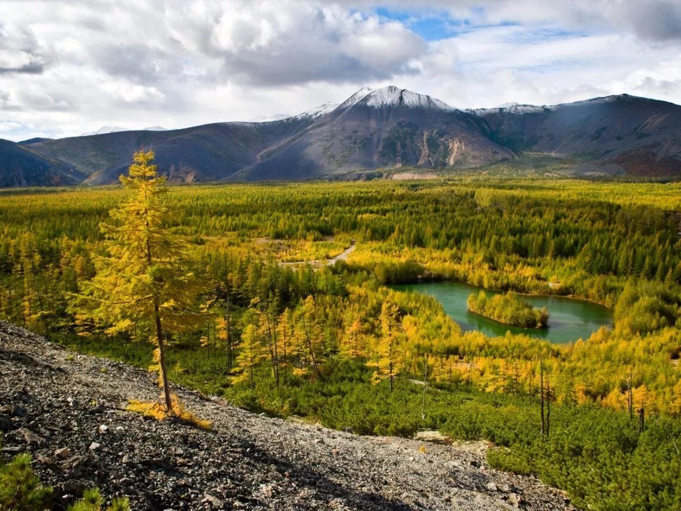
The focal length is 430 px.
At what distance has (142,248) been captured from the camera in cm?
1602

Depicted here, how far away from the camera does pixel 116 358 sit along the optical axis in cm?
3960

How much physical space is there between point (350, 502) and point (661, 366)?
42931 millimetres

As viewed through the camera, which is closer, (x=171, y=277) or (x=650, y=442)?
(x=171, y=277)

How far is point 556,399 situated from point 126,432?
119 feet

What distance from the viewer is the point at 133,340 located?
150ft

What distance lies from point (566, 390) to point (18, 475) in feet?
132

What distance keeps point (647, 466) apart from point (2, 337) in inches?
1303

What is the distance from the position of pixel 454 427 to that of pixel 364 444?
24.4 ft

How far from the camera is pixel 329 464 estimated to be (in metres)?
17.1

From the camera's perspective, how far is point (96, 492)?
6530 mm

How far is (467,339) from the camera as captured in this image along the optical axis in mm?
51684

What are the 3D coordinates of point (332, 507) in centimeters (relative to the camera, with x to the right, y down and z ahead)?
(-24, 718, 1230)

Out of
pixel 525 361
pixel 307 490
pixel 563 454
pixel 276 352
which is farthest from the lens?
pixel 525 361

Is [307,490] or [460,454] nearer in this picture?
[307,490]

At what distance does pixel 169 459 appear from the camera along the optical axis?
1225 cm

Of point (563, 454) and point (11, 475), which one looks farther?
point (563, 454)

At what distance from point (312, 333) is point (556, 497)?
27205 mm

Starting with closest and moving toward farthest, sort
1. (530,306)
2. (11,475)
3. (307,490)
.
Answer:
(11,475), (307,490), (530,306)

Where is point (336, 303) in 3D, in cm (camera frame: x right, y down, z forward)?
(-71, 717, 6455)

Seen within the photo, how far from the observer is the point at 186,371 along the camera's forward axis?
3926cm

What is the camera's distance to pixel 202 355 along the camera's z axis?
45.3 m

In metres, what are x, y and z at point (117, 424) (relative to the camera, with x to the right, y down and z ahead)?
(-7.16, 5.43, 13.78)
